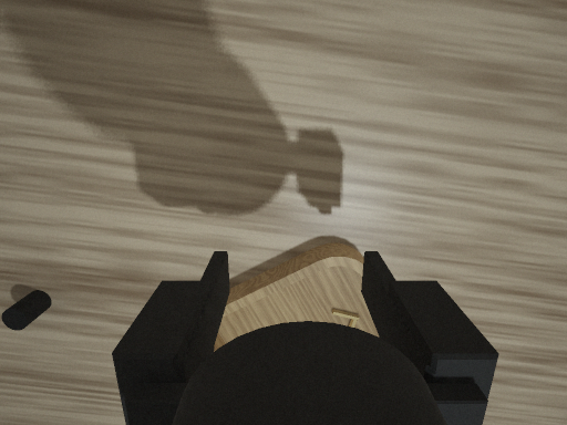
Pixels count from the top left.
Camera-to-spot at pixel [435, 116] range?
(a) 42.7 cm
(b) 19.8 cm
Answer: (b) 19.8 cm
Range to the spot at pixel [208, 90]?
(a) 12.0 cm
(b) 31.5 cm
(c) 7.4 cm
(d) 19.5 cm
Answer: (d) 19.5 cm
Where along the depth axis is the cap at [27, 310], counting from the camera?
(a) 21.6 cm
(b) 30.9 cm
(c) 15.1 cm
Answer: (a) 21.6 cm
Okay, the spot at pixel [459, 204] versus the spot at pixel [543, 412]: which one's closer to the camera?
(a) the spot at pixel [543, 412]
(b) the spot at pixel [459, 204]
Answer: (b) the spot at pixel [459, 204]
